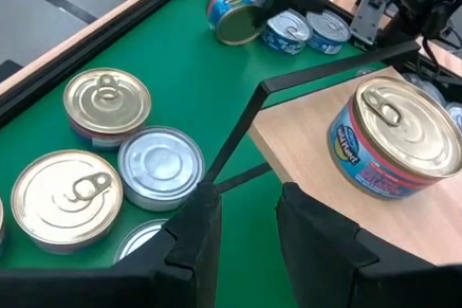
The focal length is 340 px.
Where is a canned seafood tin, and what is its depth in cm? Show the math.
Position in the image: (396, 142)
Edge pixels: (345, 106), (443, 178)
Size in the image = √((443 − 345)² + (178 − 106)²) = 122 px
Real size ≈ 7.7 cm
Depth = focal length × real size / size in the image = 340 × 7.7 / 122 = 21.5 cm
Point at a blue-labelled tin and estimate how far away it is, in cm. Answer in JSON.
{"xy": [331, 36], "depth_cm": 58.6}
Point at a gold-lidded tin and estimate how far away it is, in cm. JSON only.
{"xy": [108, 97], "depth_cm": 36.1}
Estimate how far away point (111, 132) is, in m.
0.34
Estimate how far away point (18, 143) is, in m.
0.34
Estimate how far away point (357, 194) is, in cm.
24.5
